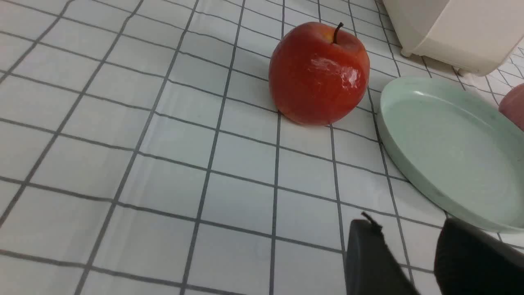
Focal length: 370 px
- the apple how wide
[metres]
- About 0.076m.
- nearer the camera? the toaster or the apple
- The apple is nearer the lens.
- Depth reading at the plate, in metres?
- Roughly 0.345m from the viewpoint.
